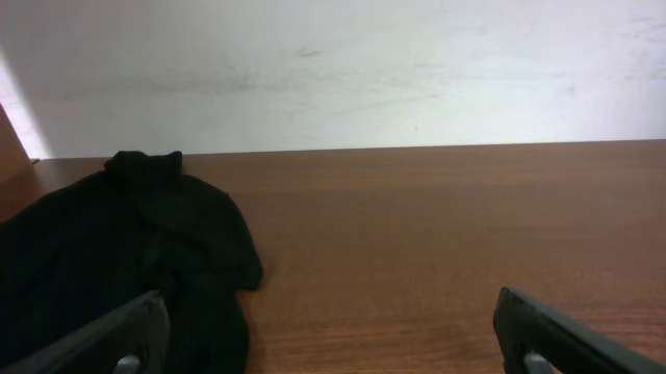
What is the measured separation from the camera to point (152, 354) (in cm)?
8.7

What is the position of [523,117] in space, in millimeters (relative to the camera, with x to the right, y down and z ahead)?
(343, -126, 606)

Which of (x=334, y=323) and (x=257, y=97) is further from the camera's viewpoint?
(x=257, y=97)

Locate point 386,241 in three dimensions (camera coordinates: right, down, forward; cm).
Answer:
(6.1, 6.2, 39.1)

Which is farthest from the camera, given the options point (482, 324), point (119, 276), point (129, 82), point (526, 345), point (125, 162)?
point (129, 82)

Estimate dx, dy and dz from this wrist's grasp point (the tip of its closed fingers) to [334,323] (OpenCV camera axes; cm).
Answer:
(0.2, 8.5, 19.9)

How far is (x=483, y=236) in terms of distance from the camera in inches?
15.51

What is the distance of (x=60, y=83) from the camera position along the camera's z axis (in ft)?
1.868

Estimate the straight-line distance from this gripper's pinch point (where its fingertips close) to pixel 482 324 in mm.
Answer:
247

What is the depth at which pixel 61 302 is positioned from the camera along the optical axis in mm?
312

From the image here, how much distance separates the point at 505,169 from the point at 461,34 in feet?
0.746

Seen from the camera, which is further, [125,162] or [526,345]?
[125,162]

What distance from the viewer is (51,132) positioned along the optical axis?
61.3 cm

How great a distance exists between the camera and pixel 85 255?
0.360 meters

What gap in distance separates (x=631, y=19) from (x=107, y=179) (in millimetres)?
837

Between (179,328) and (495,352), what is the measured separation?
0.847 ft

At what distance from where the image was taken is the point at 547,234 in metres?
0.392

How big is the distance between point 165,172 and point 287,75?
0.252 meters

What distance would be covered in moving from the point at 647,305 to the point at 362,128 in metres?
0.443

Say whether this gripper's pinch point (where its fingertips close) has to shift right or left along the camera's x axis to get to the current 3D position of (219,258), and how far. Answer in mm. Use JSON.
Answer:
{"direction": "left", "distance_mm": 114}

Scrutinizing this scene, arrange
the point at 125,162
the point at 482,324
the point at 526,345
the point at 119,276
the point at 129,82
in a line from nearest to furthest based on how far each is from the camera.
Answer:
the point at 526,345 → the point at 482,324 → the point at 119,276 → the point at 125,162 → the point at 129,82

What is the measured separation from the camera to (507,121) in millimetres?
609

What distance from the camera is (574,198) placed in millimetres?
458

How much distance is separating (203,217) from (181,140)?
27.6 cm

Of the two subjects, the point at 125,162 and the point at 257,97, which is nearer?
the point at 125,162

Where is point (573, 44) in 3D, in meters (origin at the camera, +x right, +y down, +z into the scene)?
(0.391, -0.234, 0.544)

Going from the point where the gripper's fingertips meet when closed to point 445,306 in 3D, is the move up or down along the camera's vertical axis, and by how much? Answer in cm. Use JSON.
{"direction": "down", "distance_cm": 7.5}
